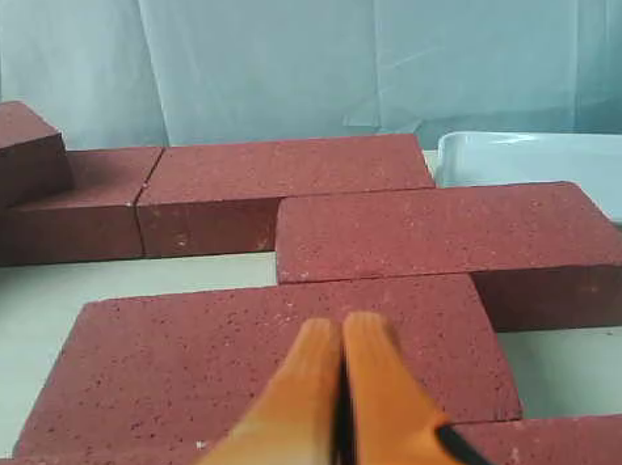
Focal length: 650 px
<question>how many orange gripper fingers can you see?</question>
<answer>there are two orange fingers.</answer>
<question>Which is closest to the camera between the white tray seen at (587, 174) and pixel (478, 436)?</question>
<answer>pixel (478, 436)</answer>
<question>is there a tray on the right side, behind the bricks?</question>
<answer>yes, there is</answer>
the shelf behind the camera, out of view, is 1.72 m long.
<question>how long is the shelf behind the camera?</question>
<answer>1.72 m</answer>
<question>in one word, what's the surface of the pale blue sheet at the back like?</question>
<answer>creased</answer>
